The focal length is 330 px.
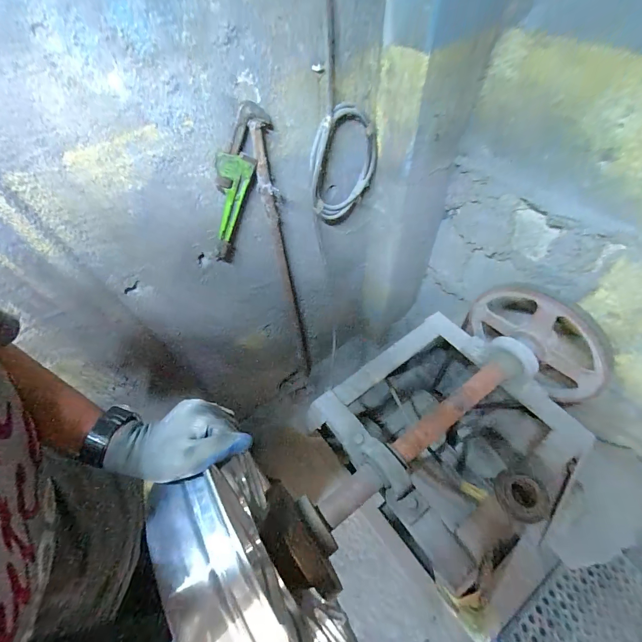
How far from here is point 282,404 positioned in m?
1.267

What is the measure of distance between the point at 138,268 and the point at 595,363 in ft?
2.780

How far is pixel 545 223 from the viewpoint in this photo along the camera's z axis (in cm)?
71.9

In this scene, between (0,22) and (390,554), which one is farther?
(390,554)

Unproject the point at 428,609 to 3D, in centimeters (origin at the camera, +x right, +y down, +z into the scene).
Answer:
(30.1, 81.0, 91.5)

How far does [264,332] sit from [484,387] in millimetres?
603

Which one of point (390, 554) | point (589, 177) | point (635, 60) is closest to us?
point (635, 60)

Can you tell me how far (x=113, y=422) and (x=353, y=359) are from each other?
3.376 ft

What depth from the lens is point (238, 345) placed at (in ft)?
3.010

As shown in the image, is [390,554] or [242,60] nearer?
[242,60]

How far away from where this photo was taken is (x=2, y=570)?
0.856 feet

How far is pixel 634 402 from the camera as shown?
2.505 feet

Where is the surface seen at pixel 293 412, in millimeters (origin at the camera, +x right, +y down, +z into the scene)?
(-106, 351, 1254)

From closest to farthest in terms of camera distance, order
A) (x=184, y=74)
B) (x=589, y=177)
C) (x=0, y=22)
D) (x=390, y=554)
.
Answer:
(x=0, y=22) → (x=184, y=74) → (x=589, y=177) → (x=390, y=554)

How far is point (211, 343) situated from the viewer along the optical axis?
841mm

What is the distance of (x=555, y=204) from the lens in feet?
2.255

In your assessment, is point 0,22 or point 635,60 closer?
point 0,22

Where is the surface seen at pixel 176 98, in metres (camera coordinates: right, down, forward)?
(-0.208, -0.320, 0.468)

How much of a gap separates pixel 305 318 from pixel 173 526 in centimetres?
78.2

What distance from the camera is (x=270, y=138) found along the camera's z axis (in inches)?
24.09

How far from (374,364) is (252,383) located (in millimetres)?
480

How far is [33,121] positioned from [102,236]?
16.8 cm

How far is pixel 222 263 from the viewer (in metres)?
0.727
